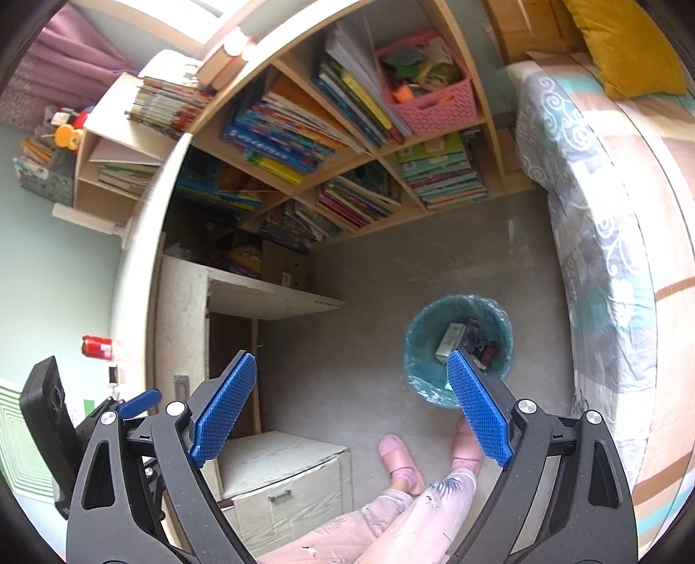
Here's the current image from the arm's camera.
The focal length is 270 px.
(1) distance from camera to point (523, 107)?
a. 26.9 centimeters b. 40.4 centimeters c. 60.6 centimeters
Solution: b
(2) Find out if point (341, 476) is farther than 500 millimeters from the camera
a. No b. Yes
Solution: b
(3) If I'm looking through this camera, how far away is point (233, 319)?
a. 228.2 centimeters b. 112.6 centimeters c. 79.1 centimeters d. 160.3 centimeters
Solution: b
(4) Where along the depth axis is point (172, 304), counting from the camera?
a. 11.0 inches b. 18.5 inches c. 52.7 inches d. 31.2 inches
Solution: b
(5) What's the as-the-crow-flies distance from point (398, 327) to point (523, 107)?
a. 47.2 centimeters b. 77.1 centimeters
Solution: b
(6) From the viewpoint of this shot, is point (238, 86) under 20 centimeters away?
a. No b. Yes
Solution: a
